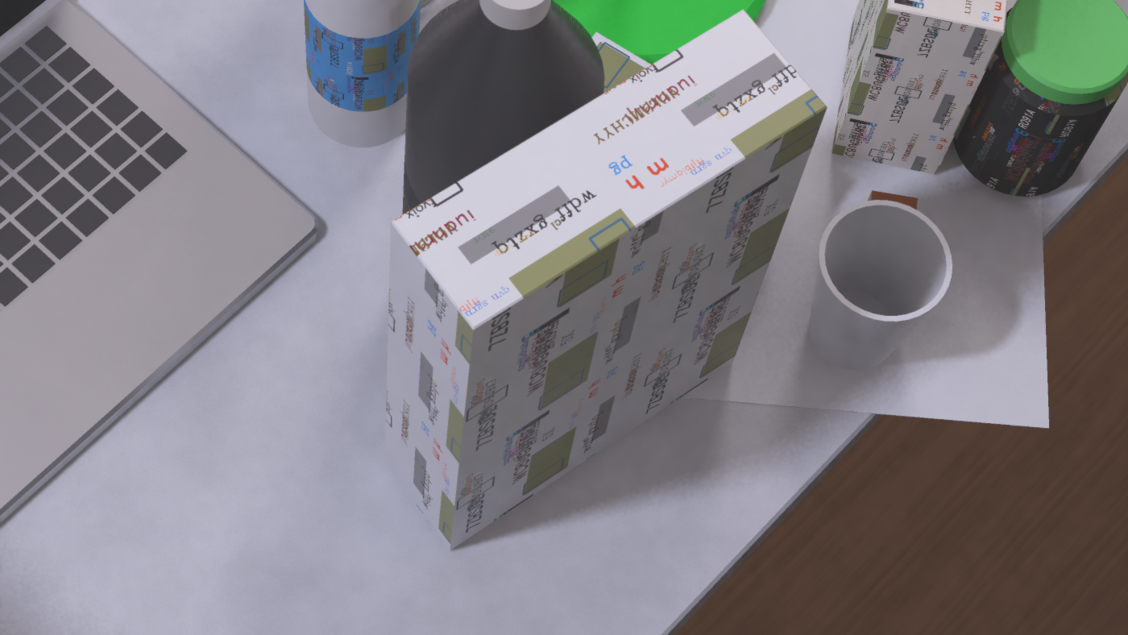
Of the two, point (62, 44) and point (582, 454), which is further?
point (62, 44)

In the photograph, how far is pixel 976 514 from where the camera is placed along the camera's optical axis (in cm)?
197.0

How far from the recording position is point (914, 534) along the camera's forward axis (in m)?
1.958

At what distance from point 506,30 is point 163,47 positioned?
1.244ft

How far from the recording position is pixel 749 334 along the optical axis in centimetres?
123.2

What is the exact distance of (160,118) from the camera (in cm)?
124.5

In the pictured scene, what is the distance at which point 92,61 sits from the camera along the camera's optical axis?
1.256m

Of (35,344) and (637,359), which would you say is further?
(35,344)

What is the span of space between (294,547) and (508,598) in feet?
0.366

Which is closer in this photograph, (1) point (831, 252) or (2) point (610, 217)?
(2) point (610, 217)

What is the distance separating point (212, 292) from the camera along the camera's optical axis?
3.951 feet

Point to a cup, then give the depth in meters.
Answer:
[877,279], 1.228 meters

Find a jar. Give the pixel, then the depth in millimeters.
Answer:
(1044, 94), 1184 millimeters

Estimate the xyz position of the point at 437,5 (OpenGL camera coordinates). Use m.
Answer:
(-0.072, 0.178, -1.303)

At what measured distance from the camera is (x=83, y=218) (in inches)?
47.83

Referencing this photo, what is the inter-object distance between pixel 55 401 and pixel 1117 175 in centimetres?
123.8

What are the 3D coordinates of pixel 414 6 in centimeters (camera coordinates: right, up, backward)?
(-7.6, 15.8, -116.1)

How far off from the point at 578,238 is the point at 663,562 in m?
0.289

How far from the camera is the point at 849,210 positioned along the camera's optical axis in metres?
1.170
